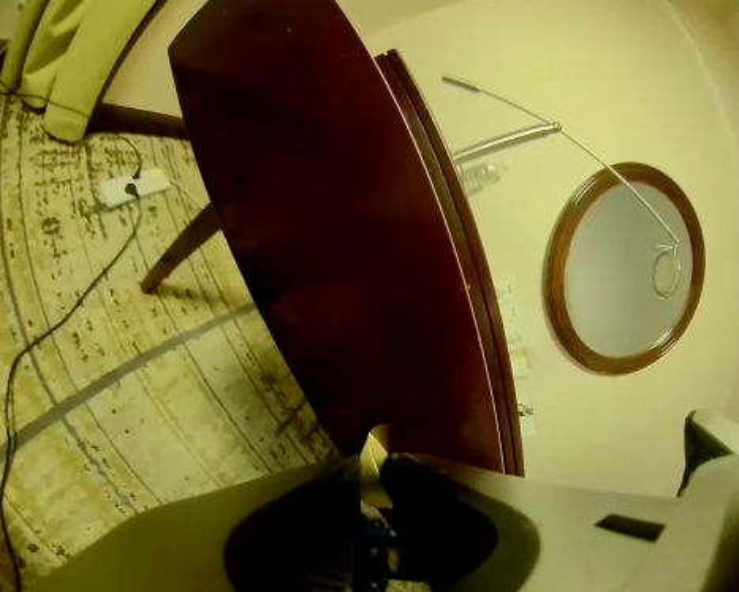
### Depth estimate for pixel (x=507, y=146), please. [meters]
Approximately 0.437 meters.

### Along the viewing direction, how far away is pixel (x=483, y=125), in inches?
It's 26.5 inches away.

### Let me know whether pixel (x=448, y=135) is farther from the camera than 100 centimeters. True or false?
False.

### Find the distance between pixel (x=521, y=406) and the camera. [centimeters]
About 77.1 centimeters from the camera.

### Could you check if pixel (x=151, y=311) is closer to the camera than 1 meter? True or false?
True.

